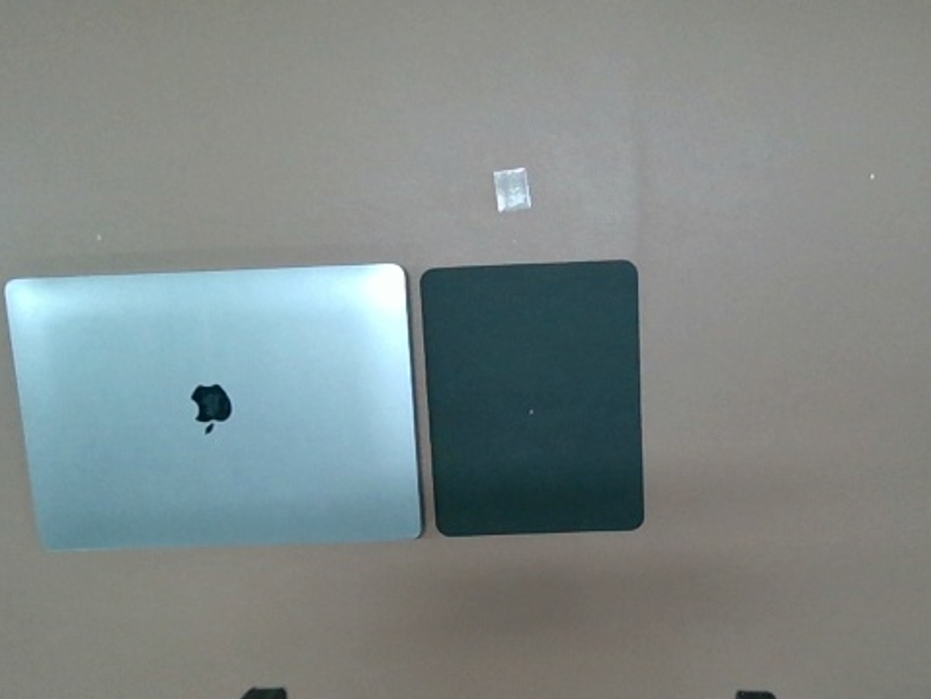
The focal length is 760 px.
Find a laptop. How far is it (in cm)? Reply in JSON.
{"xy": [205, 405], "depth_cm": 57.5}
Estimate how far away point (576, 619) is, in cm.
60.2
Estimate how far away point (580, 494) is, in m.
0.586
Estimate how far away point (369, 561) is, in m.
0.597
